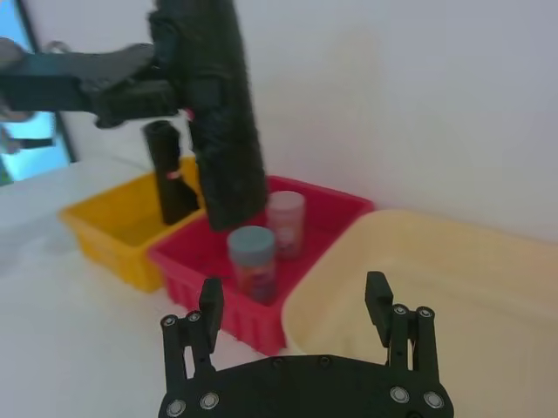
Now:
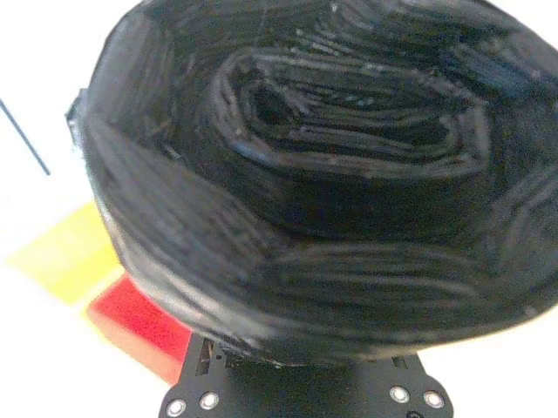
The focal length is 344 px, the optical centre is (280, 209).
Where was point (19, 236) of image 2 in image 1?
[56, 202]
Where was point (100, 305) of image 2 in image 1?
[161, 249]
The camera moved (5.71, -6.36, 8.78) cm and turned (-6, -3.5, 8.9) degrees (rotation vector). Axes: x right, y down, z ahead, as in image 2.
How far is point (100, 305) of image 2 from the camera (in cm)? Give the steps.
In image 1: (161, 249)
Lens distortion: small
With the camera's turn undone = (161, 249) rotated by (6, 3.5, -8.9) degrees = (190, 228)
Shift in x = 190 − 100 = 90 px
Pixels from centre = 190 − 280 = -90 px
Depth = (focal length × move right − pixels from centre × move ahead) ÷ shift = (344 × 5.71 − (-90) × 8.78) ÷ 90 = (1964.24 − (-790.2)) ÷ 90 = 2754.44 ÷ 90 = 30.6 cm
